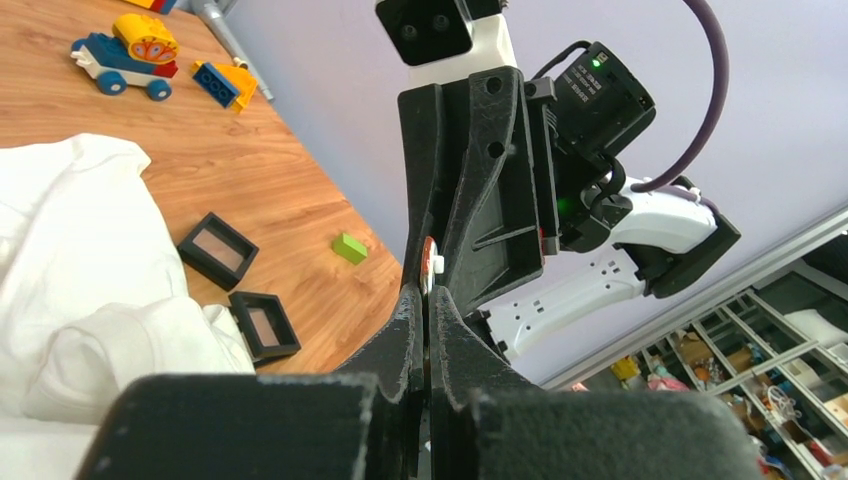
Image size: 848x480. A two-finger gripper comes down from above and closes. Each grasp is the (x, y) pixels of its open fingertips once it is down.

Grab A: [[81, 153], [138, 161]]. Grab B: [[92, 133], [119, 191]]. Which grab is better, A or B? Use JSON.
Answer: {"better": "B", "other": "too_narrow"}

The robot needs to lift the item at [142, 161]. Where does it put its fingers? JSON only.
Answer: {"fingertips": [[62, 150], [154, 170]]}

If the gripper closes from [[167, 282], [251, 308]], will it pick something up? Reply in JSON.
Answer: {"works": false, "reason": "misses"}

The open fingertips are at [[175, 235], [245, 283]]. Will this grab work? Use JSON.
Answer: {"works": true}

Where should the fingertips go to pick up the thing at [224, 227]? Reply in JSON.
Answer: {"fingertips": [[181, 227], [250, 277]]}

